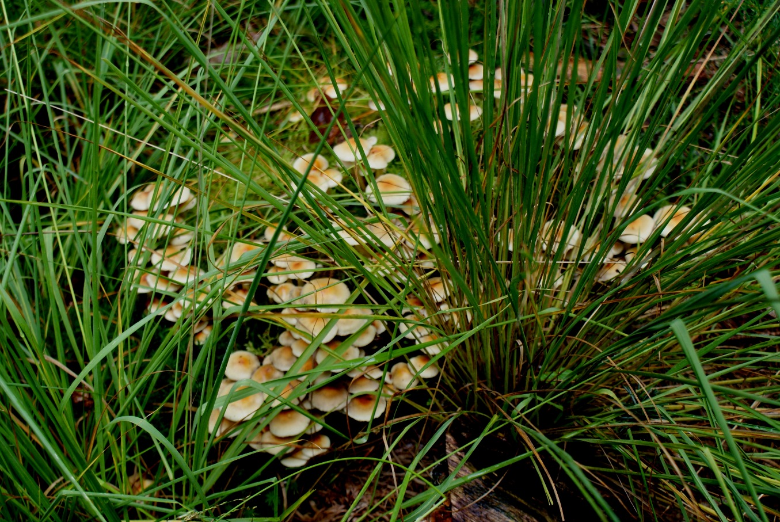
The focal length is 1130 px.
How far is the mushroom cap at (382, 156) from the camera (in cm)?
135.0
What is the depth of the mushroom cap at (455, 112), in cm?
142.0
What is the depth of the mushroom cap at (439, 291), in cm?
122.0
